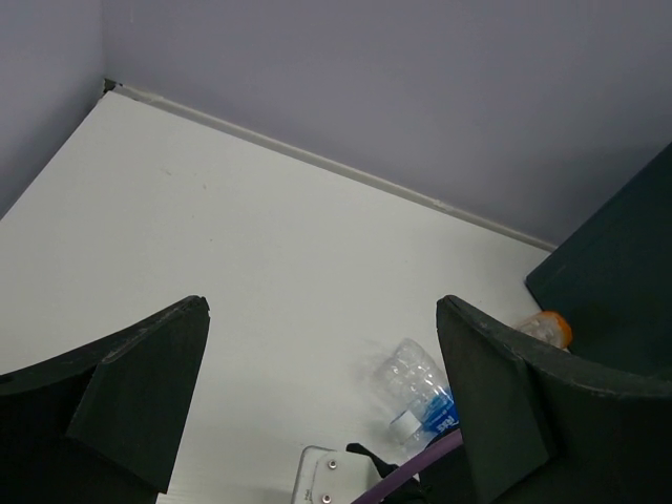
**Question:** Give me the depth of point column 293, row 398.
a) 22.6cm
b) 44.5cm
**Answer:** b

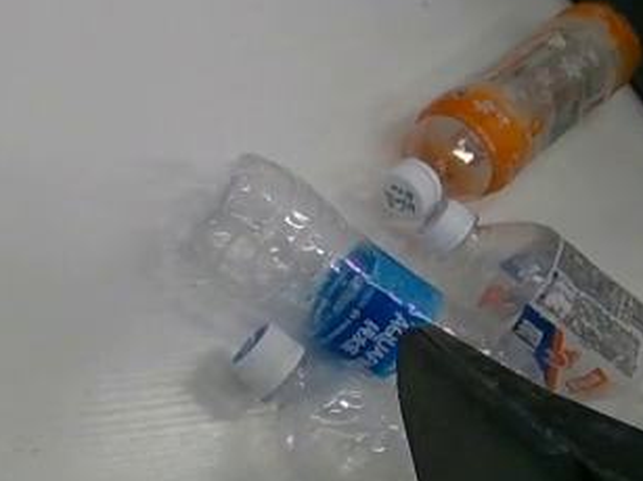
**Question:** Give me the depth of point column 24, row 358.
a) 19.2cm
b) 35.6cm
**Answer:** b

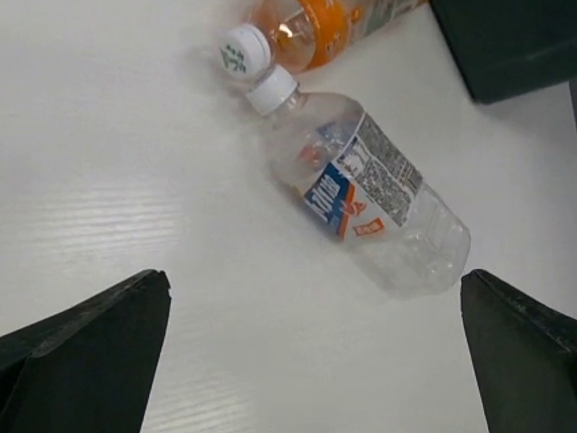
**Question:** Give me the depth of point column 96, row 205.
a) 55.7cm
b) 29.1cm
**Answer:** b

